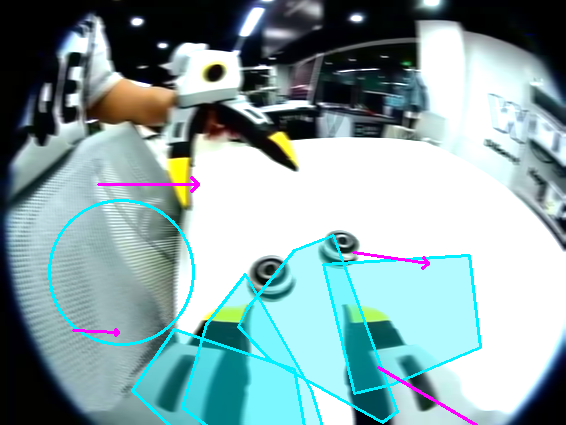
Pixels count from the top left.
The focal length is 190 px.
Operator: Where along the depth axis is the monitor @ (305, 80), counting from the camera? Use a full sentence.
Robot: The camera is separated from the monitor @ (305, 80) by 64.4 centimeters.
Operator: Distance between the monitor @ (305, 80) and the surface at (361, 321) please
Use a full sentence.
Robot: From the monitor @ (305, 80) to the surface at (361, 321) it is 85.4 centimeters.
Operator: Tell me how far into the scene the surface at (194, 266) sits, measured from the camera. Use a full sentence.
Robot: The depth of the surface at (194, 266) is 18.3 centimeters.
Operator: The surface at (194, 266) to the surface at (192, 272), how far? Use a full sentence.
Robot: The real-world distance between the surface at (194, 266) and the surface at (192, 272) is approximately 0.9 centimeters.
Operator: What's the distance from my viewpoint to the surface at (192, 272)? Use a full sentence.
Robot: Along the camera's viewing axis, the surface at (192, 272) is 17.5 centimeters out.
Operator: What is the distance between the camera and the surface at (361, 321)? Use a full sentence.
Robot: The surface at (361, 321) has a depth from the camera of 7.6 centimeters.
